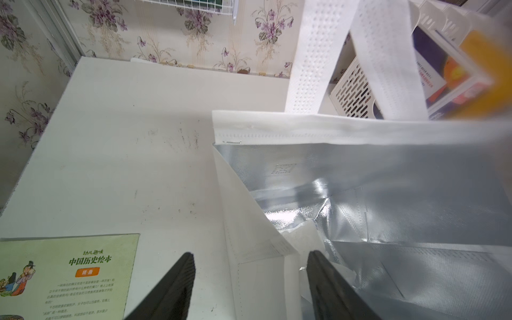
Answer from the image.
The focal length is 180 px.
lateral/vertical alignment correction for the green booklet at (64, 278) 0.277 m left, 0.179 m down
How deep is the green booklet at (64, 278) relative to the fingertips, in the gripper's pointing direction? around 0.098 m
